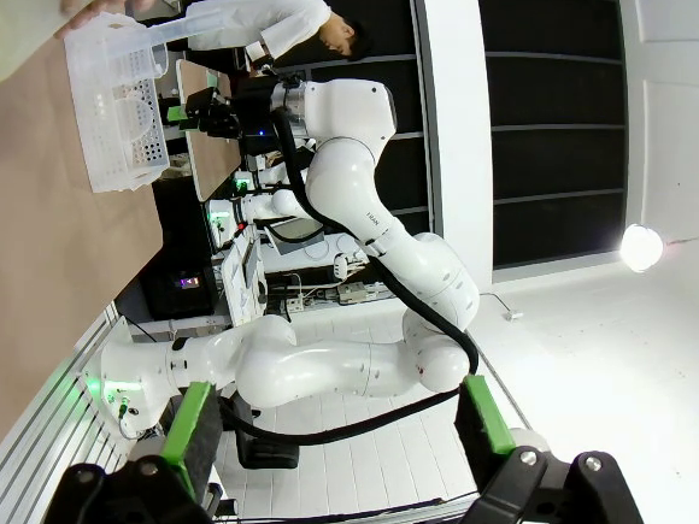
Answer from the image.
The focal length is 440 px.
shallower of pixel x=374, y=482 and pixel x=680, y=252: pixel x=374, y=482
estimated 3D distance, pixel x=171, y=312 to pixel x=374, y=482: 181 cm
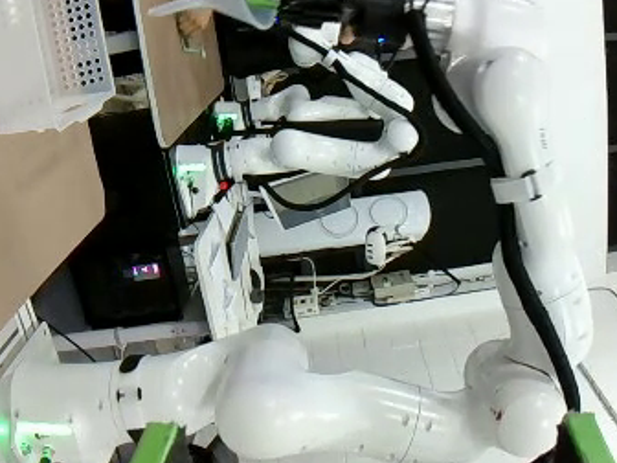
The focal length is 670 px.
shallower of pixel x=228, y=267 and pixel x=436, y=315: pixel x=228, y=267
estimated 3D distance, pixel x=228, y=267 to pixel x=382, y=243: 89 cm
